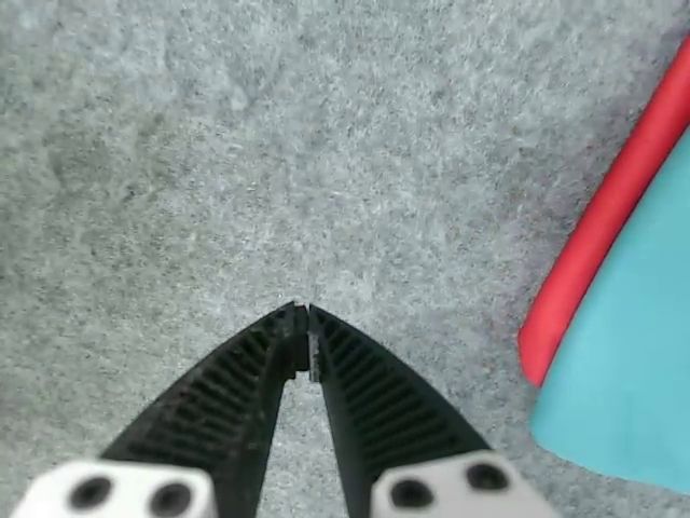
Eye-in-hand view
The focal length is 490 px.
How much is the distance from the red shirt located at (604, 216) to the spot at pixel (418, 206)? Give it in cm.
6.0 cm
Compute the depth of the red shirt located at (604, 216) in camera coordinates. Give it in cm.
16.1 cm
From the camera's point of view, is the spot at pixel (81, 379) more than 10 cm away?
Yes
From the camera, how far is the spot at pixel (127, 367)? Give it in cm.
21.1 cm
